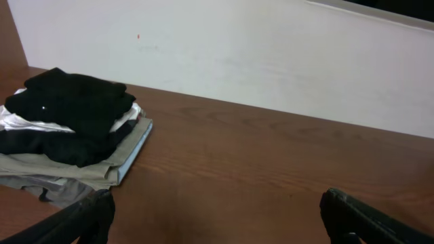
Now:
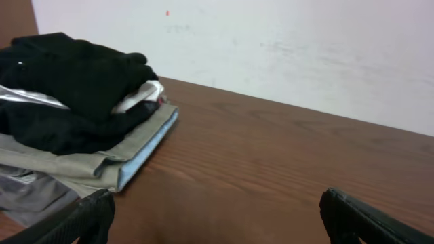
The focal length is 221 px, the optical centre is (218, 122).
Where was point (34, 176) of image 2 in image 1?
[64, 180]
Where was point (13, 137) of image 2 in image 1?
[47, 156]
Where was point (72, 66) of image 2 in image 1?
[76, 104]
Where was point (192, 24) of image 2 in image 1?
[159, 45]
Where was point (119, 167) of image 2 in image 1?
[117, 169]
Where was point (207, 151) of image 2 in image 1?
[175, 150]
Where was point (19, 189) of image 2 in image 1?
[58, 188]
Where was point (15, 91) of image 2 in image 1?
[37, 124]
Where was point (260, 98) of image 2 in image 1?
[218, 100]
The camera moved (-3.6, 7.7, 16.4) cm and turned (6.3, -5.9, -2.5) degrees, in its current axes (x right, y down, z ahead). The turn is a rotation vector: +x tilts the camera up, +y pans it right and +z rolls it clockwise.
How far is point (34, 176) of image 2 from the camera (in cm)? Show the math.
In image 1: (64, 180)
Lens distortion: small
Without the rotation = (64, 180) rotated by (-6.3, 5.9, 2.5) degrees = (89, 196)
Parallax in x = 89 - 34 = 55 px
Pixels from centre = 89 - 218 = -129 px
Depth = (focal length × move right - pixels from centre × move ahead) / parallax = (221 × (-3.6) - (-129) × 16.4) / 55 = (-795.6 - (-2115.6)) / 55 = 1320 / 55 = 24.0 cm
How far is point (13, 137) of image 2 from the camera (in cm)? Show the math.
In image 1: (47, 156)
Lens distortion: small
Without the rotation = (47, 156) rotated by (-6.3, 5.9, 2.5) degrees = (76, 171)
Parallax in x = 76 - 13 = 63 px
Pixels from centre = 76 - 218 = -142 px
Depth = (focal length × move right - pixels from centre × move ahead) / parallax = (221 × (-3.6) - (-142) × 16.4) / 63 = (-795.6 - (-2328.8)) / 63 = 1533.2 / 63 = 24.3 cm
